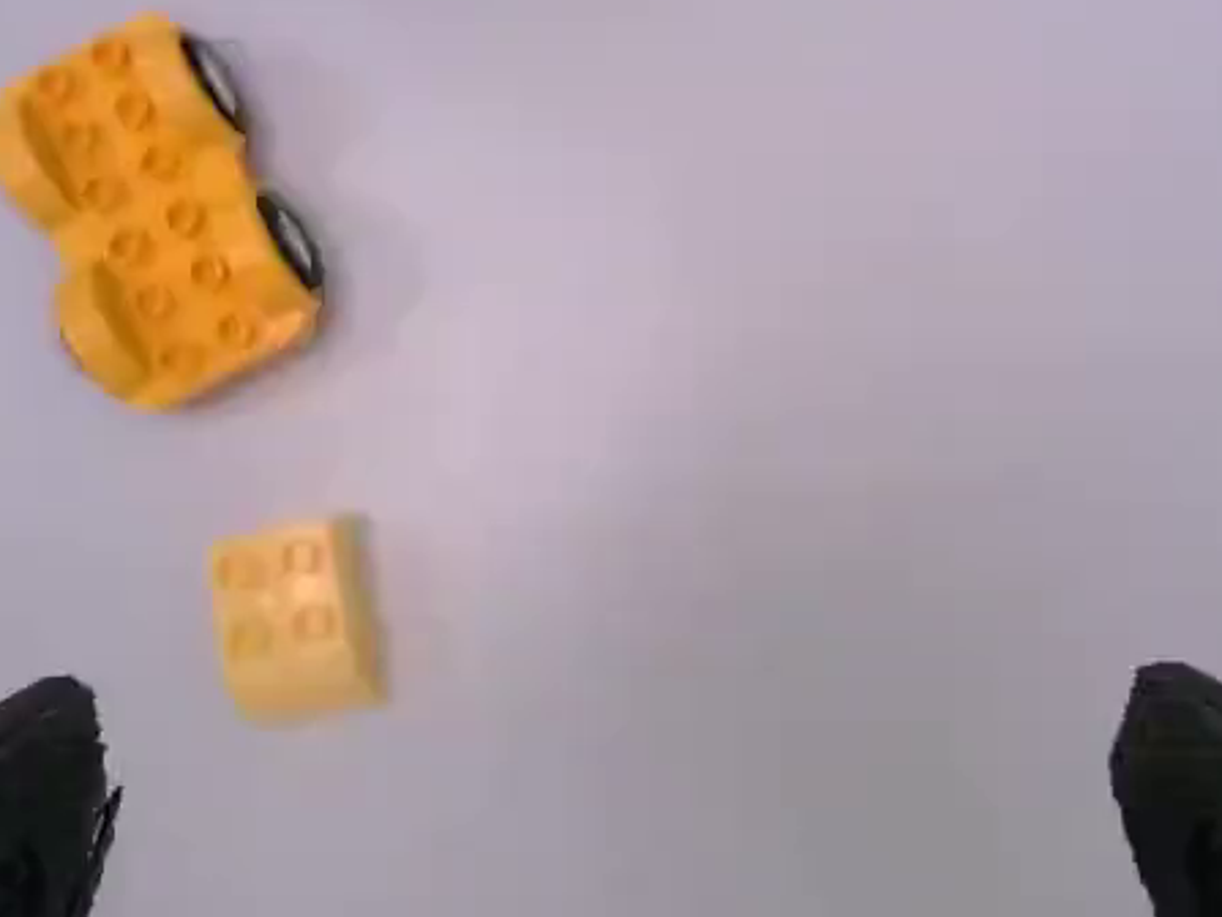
(1) If the wheel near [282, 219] were shoved to the right across the picture, would it head toward the edge or the middle?
Solution: The middle
(2) Which vertical edge of the picture, left or right, is nearest to the wheel?
Solution: Left
